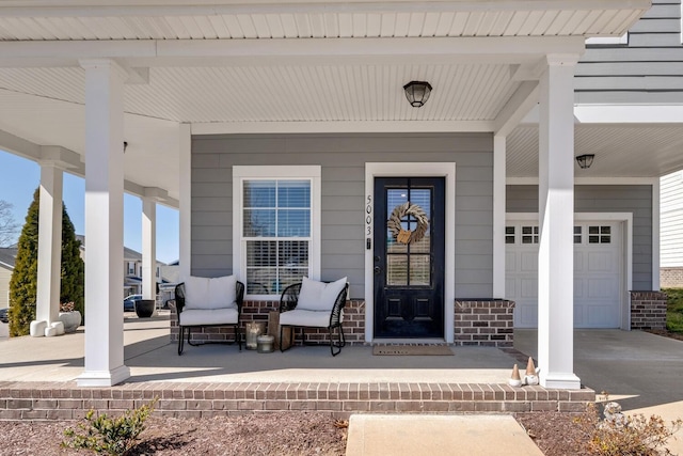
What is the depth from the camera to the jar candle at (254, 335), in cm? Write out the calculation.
Edge pixels: (255, 321), (255, 350)
True size across the line of sight ≈ 28.3 cm
Size in pixels = 350 - 321 = 29 px
Focal length ≈ 500 px
Distance = focal length × true size / size in pixels = 500 × 28.3 / 29 = 487.9 cm
